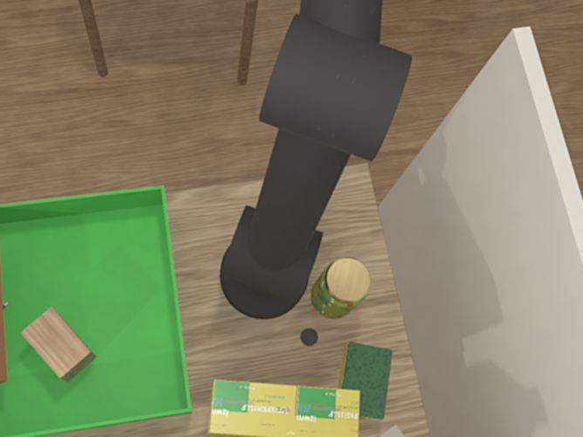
nearest pick (the point at column 148, row 133, the block near column 58, row 345): The block near column 58, row 345.
line length the jar near column 340, row 288 to the block near column 58, row 345: 365 mm.
camera range to the jar near column 340, row 288: 991 mm.
depth of the point at column 422, row 22: 2288 mm.
camera range to the sponge near column 367, row 377: 1049 mm.
